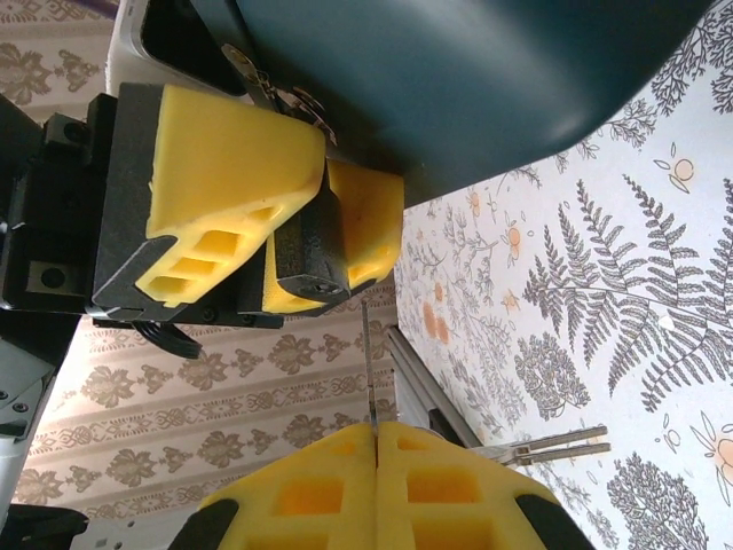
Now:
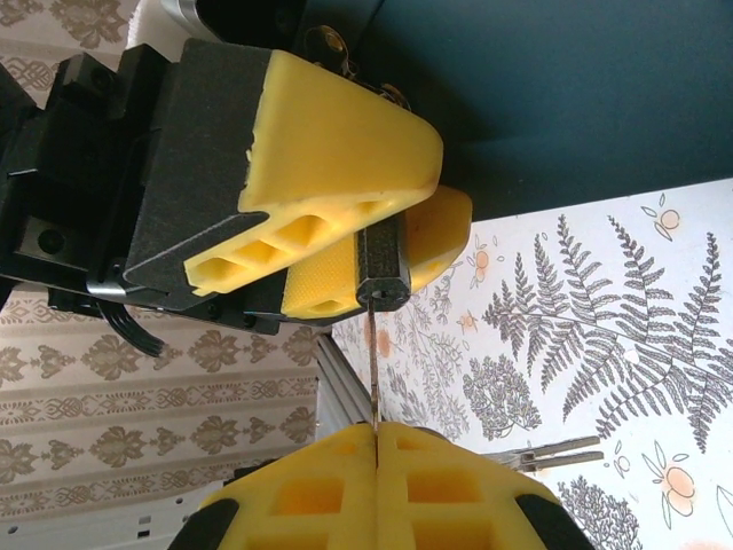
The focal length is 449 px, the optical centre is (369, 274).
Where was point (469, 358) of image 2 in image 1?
[516, 338]
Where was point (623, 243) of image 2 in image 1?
[641, 202]
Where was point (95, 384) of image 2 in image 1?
[192, 395]
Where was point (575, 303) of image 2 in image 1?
[604, 271]
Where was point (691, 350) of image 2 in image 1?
[724, 310]
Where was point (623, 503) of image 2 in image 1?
[679, 480]
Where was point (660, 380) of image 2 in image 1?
[697, 346]
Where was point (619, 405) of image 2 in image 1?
[660, 375]
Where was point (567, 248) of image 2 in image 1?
[589, 214]
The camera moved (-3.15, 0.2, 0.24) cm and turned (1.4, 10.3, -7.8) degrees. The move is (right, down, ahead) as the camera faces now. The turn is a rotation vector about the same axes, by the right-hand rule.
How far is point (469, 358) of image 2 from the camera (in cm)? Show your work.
In image 1: (516, 338)
Lens distortion: small
With the camera's turn undone = (516, 338) rotated by (-1.4, -10.3, 7.8) degrees = (421, 360)
Shift in x = 421 - 469 = -48 px
Pixels from centre = 421 - 369 = 52 px
Depth = (focal length · move right - pixels from centre · move ahead) / shift = (449 · (-3.15) - 52 · 0.24) / (-48) = (-1414.35 - 12.48) / (-48) = -1426.83 / (-48) = 29.7 cm
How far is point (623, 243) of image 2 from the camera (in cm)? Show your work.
In image 1: (641, 202)
Lens distortion: small
With the camera's turn undone = (641, 202) rotated by (-1.4, -10.3, 7.8) degrees = (546, 248)
Shift in x = 546 - 623 = -77 px
Pixels from centre = 546 - 369 = 177 px
Depth = (focal length · move right - pixels from centre · move ahead) / shift = (449 · (-3.15) - 177 · 0.24) / (-77) = (-1414.35 - 42.48) / (-77) = -1456.83 / (-77) = 18.9 cm
